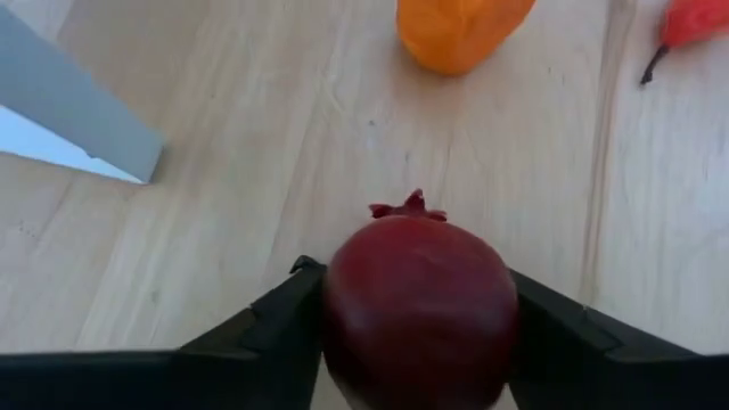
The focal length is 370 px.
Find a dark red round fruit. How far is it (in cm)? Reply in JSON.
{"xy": [422, 305], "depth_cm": 7.1}
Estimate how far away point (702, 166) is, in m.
0.121
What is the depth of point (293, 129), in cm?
12.0
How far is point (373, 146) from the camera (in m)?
0.120
